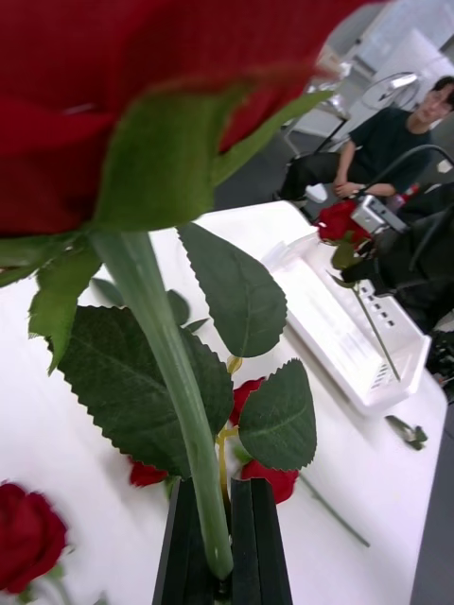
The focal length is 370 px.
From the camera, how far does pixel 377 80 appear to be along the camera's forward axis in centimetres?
338.3

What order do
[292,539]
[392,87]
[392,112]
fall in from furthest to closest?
[392,87] → [392,112] → [292,539]

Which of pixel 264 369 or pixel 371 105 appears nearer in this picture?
pixel 264 369

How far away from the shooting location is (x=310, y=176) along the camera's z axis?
2.67m

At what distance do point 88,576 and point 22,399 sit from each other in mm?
179

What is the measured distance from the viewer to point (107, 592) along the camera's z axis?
0.34 meters

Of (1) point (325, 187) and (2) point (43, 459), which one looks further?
(1) point (325, 187)

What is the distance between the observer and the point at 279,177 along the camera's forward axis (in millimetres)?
3230

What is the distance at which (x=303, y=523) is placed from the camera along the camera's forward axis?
504 mm

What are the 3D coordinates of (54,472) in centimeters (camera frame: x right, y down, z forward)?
(-16.9, 16.8, 36.4)

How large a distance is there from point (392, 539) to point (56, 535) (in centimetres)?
53.6

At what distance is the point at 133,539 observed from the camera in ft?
1.22

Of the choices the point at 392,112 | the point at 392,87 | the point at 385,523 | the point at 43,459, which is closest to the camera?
the point at 43,459

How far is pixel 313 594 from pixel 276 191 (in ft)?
9.45

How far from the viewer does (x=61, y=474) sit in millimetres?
367

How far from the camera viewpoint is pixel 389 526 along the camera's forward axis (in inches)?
23.60

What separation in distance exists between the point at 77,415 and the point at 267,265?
44.3cm

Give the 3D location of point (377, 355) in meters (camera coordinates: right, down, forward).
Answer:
(0.367, 0.128, 0.888)

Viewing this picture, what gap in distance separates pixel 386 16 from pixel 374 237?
373.5cm

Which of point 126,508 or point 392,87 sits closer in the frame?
point 126,508

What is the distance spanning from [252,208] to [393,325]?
0.45 metres

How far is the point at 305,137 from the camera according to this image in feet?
14.06

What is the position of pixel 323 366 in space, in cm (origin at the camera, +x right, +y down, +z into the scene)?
(18.9, 12.2, 70.9)
